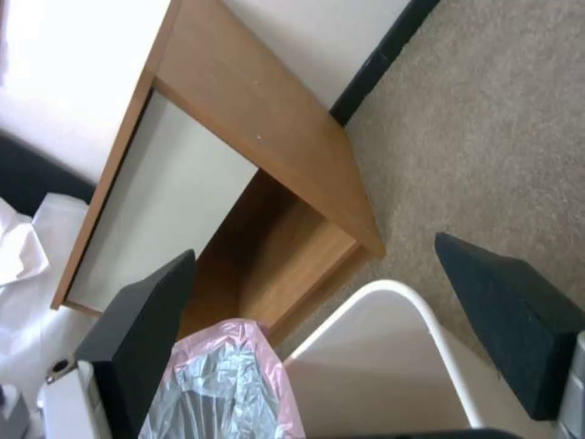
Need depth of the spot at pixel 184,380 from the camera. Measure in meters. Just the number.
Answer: 0.285
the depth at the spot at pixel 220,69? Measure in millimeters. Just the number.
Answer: 442
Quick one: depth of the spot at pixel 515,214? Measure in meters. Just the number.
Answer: 0.422
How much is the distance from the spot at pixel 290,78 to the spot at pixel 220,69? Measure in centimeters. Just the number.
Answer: 25.3
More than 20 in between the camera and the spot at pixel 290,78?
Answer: Yes
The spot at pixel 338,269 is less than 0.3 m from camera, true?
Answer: No
